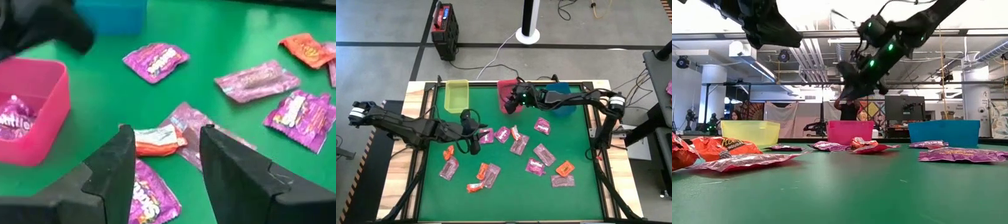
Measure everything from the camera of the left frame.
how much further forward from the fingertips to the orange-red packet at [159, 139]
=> Around 19.7 centimeters forward.
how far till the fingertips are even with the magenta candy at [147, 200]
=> 13.4 centimeters in the pointing direction.
